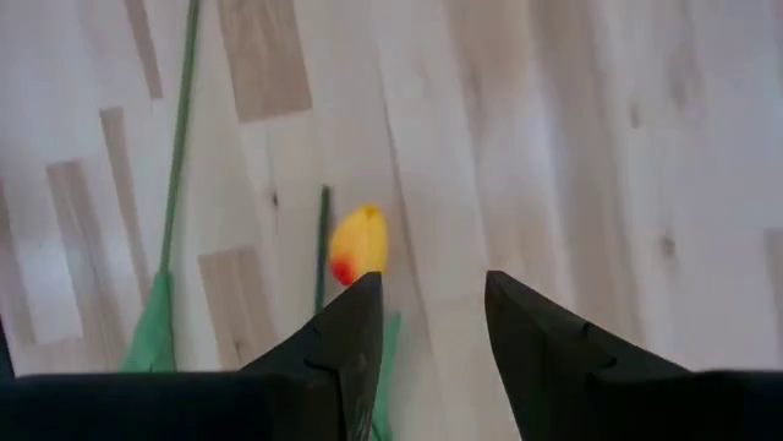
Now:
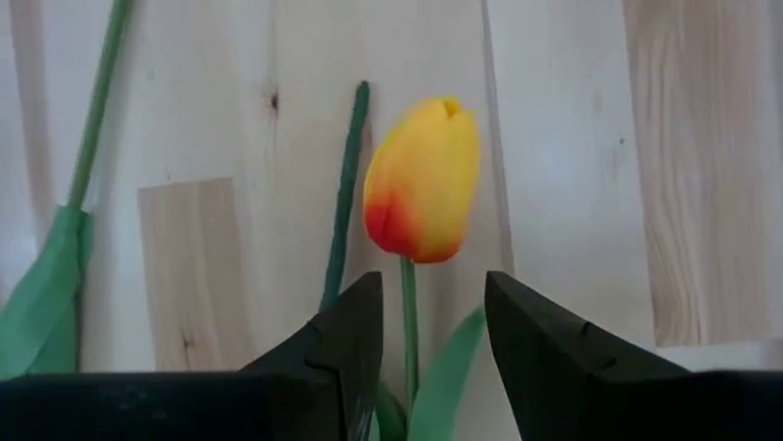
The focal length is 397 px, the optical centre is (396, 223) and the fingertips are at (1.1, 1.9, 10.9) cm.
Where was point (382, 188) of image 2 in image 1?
[339, 258]
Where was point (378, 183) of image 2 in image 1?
[337, 255]
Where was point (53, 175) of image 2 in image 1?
[146, 253]
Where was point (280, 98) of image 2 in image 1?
[278, 196]
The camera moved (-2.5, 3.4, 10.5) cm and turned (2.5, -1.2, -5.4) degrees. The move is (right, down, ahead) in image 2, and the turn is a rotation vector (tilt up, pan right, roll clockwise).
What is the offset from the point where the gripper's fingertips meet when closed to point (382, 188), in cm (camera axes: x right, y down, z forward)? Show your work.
Match in image 1: (339, 258)
Lens distortion: small
With the camera's turn undone = (339, 258) rotated by (-2.5, 1.2, 5.4) degrees = (343, 270)
Disparity in y = 270 - 188 = 82 px
Pixels from centre = 270 - 223 = 47 px
Depth = (focal length * move down - pixels from centre * move ahead) / disparity = (397 * 3.4 - 47 * 10.5) / 82 = (1349.8 - 493.5) / 82 = 856.3 / 82 = 10.4 cm
Right of the camera = (x - centre x) * depth / focal length = (382 - 396) * 10.4 / 397 = -0.4 cm
Down from the camera = (y - centre y) * depth / focal length = (188 - 223) * 10.4 / 397 = -0.9 cm
Offset = (right, down, depth) - fingertips = (-0.4, -0.9, 10.4) - (1.1, 1.9, 10.9) = (-1.5, -2.8, -0.5) cm
If I closed now, would that point be between the fingertips? no
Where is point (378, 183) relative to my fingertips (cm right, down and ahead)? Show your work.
Match in image 1: (337, 255)
Lens distortion: small
With the camera's turn undone = (337, 255) rotated by (-2.5, 1.2, 5.4) degrees = (342, 267)
Disparity in y = 267 - 183 = 84 px
Pixels from centre = 267 - 223 = 44 px
Depth = (focal length * move down - pixels from centre * move ahead) / disparity = (397 * 3.4 - 44 * 10.5) / 84 = (1349.8 - 462) / 84 = 887.8 / 84 = 10.6 cm
Right of the camera = (x - centre x) * depth / focal length = (378 - 396) * 10.6 / 397 = -0.5 cm
Down from the camera = (y - centre y) * depth / focal length = (183 - 223) * 10.6 / 397 = -1.1 cm
Offset = (right, down, depth) - fingertips = (-0.5, -1.1, 10.6) - (1.1, 1.9, 10.9) = (-1.6, -3.0, -0.3) cm
If I closed now, would that point be between the fingertips? no
